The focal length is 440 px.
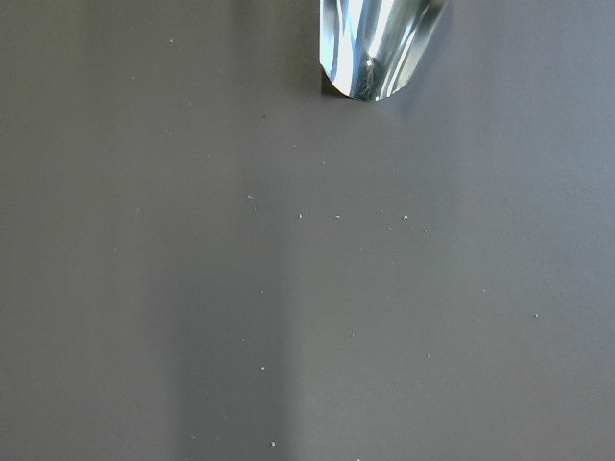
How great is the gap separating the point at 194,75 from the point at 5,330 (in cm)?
25.6

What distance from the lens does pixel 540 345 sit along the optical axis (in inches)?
13.02

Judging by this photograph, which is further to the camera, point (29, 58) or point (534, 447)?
point (29, 58)

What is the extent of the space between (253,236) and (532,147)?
0.223 metres

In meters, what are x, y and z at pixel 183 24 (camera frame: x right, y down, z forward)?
(-0.100, -0.164, 0.355)

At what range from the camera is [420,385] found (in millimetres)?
335

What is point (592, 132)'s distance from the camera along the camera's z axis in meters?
0.332

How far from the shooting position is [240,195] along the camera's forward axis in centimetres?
34.8

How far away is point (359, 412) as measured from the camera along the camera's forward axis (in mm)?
338

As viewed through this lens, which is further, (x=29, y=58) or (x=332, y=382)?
(x=29, y=58)

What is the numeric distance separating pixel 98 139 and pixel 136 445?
0.801ft

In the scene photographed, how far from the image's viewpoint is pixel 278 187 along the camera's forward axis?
1.137 ft

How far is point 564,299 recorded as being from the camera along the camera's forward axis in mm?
331

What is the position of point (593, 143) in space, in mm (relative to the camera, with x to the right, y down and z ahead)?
(213, -64, 332)

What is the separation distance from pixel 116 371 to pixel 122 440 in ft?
0.178

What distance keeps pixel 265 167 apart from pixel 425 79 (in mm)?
140

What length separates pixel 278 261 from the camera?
0.345 m

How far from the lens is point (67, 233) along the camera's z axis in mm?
356

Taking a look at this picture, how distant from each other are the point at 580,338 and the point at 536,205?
10.4 centimetres

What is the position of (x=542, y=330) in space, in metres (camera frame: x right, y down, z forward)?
(0.174, 0.076, 0.331)
